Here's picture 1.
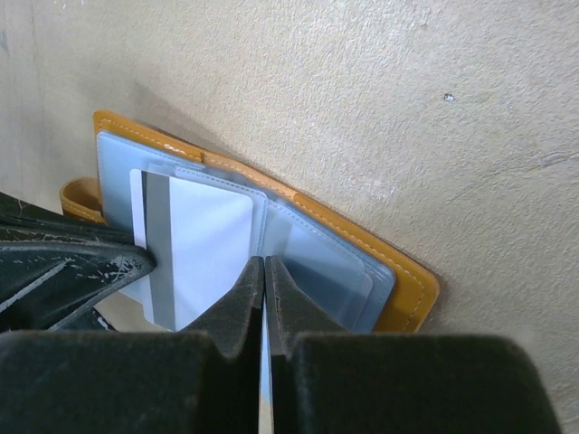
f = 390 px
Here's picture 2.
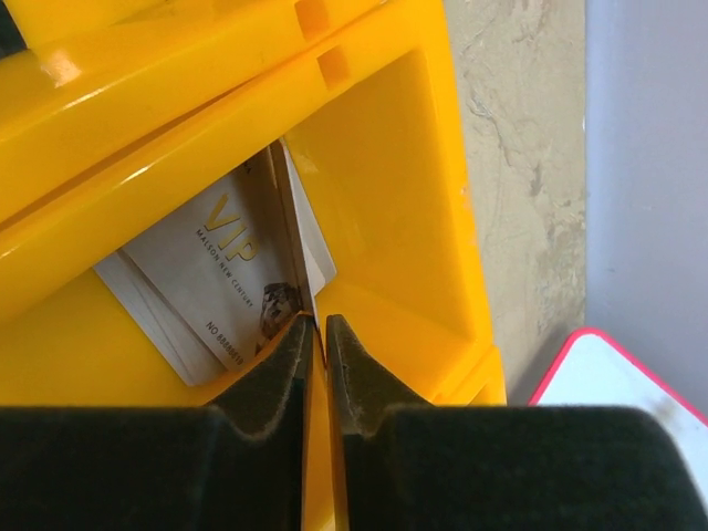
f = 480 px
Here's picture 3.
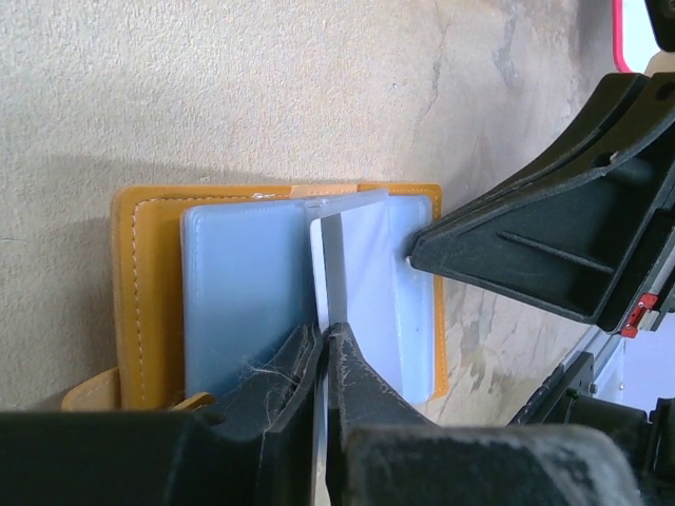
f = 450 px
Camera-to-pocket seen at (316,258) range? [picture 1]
14 centimeters
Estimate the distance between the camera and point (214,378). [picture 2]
18 centimeters
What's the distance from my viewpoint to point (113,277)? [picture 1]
17 centimeters
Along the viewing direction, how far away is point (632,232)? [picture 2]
43 centimeters
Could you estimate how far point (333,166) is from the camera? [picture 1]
13 centimeters
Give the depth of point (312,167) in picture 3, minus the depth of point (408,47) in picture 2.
6 centimeters
